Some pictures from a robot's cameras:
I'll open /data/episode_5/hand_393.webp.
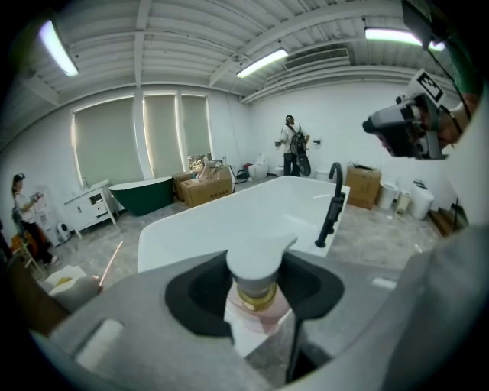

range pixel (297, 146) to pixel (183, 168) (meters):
2.78
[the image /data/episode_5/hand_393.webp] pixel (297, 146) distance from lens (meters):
1.94
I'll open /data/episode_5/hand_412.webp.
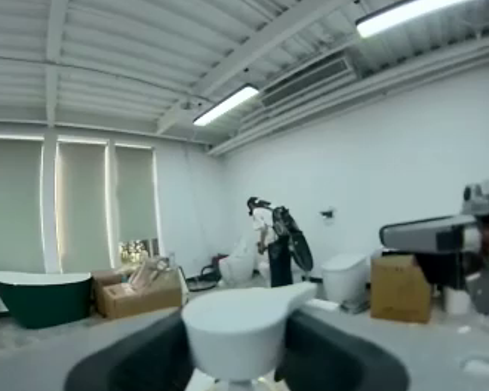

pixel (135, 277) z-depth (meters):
2.47
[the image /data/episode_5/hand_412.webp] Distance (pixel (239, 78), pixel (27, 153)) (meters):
3.27
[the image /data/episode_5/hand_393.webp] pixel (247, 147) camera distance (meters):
3.94
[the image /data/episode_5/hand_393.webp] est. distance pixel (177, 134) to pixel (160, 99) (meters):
1.00
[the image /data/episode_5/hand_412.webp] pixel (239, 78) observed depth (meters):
2.74
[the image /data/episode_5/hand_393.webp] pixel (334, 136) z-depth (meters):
2.17
